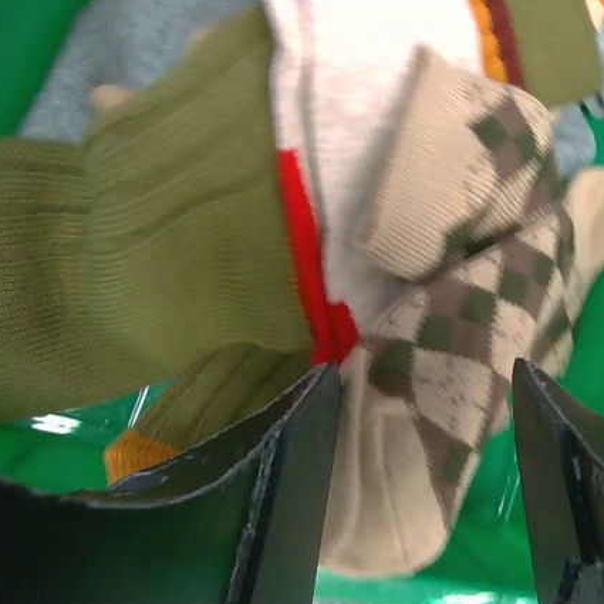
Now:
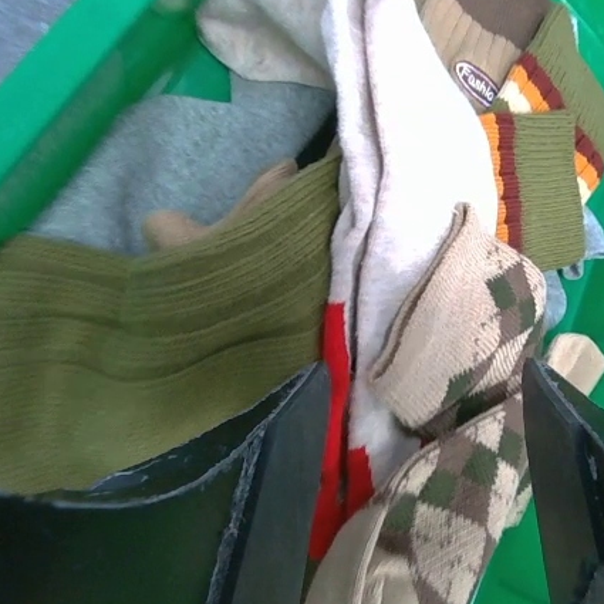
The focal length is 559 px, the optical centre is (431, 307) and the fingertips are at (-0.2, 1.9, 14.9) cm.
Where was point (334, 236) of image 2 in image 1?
[269, 79]
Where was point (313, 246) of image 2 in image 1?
[246, 92]
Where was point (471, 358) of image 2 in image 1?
[463, 204]
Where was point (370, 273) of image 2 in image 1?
[319, 117]
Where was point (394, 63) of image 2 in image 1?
out of view
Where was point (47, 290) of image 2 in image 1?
[35, 186]
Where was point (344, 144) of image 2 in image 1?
out of view
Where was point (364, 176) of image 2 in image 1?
[286, 10]
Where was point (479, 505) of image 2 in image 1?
[479, 343]
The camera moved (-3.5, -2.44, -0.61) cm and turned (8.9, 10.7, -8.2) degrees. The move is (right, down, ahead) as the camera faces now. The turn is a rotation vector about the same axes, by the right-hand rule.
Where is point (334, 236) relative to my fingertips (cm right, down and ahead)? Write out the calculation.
Match in image 1: (269, 79)
Lens distortion: small
With the camera's turn undone = (269, 79) rotated by (-8.9, -10.7, 8.2) degrees = (190, 135)
Parallax in x = 190 - 334 = -144 px
Pixels from centre = 190 - 431 = -241 px
Depth = (focal length · move right - pixels from centre · move ahead) / parallax = (559 · (-3.5) - (-241) · (-0.61)) / (-144) = (-1956.5 - 147.01) / (-144) = -2103.51 / (-144) = 14.6 cm
Right of the camera = (x - centre x) · depth / focal length = (334 - 431) · 14.6 / 559 = -2.5 cm
Down from the camera = (y - centre y) · depth / focal length = (236 - 307) · 14.6 / 559 = -1.9 cm
Offset = (right, down, depth) - fingertips = (-2.5, -1.9, 14.6) - (-0.2, 1.9, 14.9) = (-2.3, -3.8, -0.3) cm
If I closed now, would that point be between the fingertips? no
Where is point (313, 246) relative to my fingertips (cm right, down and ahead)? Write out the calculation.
Match in image 1: (246, 92)
Lens distortion: small
With the camera's turn undone = (246, 92) rotated by (-8.9, -10.7, 8.2) degrees = (163, 143)
Parallax in x = 163 - 313 = -150 px
Pixels from centre = 163 - 431 = -268 px
Depth = (focal length · move right - pixels from centre · move ahead) / parallax = (559 · (-3.5) - (-268) · (-0.61)) / (-150) = (-1956.5 - 163.48) / (-150) = -2119.98 / (-150) = 14.1 cm
Right of the camera = (x - centre x) · depth / focal length = (313 - 431) · 14.1 / 559 = -3.0 cm
Down from the camera = (y - centre y) · depth / focal length = (246 - 307) · 14.1 / 559 = -1.5 cm
Offset = (right, down, depth) - fingertips = (-3.0, -1.5, 14.1) - (-0.2, 1.9, 14.9) = (-2.8, -3.4, -0.8) cm
If I closed now, would that point be between the fingertips? no
